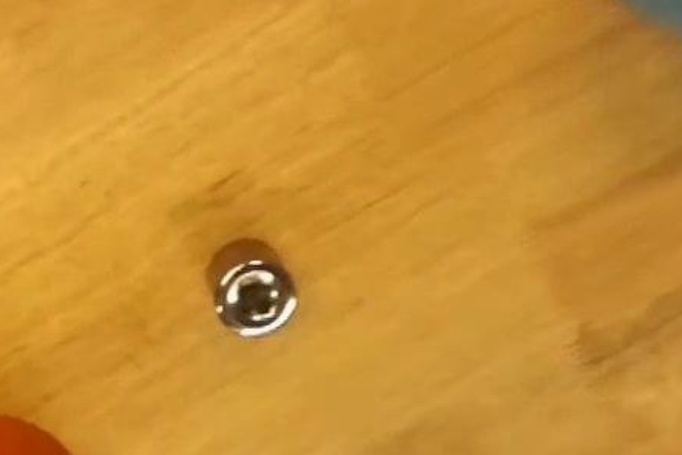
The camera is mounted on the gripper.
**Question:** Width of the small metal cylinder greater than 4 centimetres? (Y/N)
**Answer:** N

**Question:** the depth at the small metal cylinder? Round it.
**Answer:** 38 centimetres

